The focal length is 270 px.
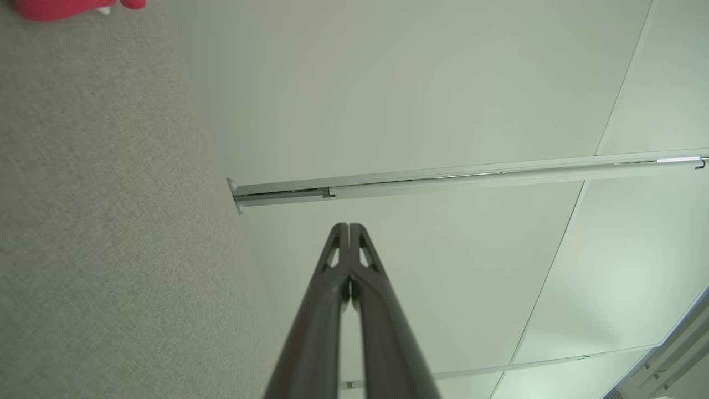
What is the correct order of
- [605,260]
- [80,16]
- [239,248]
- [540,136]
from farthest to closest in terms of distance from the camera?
[605,260]
[540,136]
[239,248]
[80,16]

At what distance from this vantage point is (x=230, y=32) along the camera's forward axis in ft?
1.81

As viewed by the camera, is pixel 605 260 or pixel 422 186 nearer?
pixel 422 186

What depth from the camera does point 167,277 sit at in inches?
8.83

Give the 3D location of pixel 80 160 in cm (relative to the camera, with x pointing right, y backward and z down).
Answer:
(-16.8, -15.8, -3.2)

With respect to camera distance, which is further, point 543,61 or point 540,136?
point 540,136

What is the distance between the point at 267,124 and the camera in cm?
65.9

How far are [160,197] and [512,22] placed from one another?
0.74 metres

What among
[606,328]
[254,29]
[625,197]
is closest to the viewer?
[254,29]

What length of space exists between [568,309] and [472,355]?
0.46m

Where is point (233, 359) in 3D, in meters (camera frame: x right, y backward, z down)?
(-0.148, -0.325, 0.179)

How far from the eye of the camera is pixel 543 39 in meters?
0.60

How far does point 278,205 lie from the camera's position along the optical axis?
2.565 feet

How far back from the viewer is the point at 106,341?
161 millimetres

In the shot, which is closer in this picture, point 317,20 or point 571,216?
point 317,20

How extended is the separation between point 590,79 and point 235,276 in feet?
2.96

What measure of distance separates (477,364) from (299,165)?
4.105 ft

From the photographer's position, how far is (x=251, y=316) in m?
0.41

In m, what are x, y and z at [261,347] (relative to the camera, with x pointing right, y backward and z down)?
(-0.151, -0.433, 0.217)

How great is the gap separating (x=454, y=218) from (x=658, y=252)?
2.896ft

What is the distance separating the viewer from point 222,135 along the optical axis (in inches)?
26.11

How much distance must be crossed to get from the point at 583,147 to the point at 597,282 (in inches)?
25.28

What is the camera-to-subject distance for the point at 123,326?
17.5cm
